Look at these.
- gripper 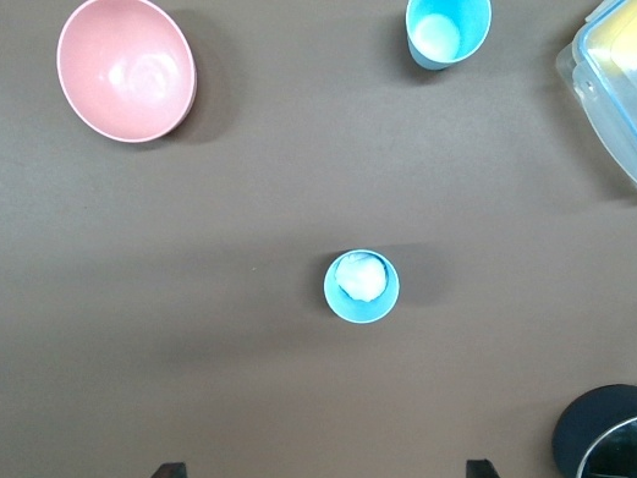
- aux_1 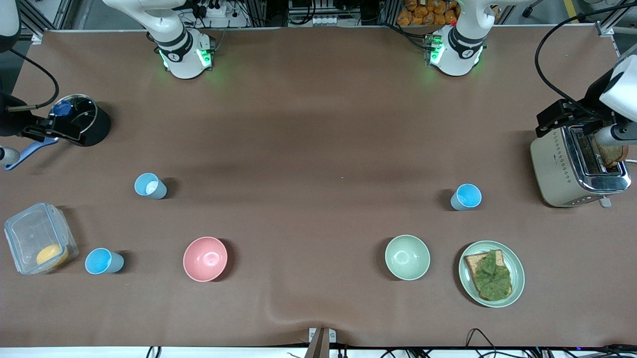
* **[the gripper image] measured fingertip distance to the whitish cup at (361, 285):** 37.9 cm.
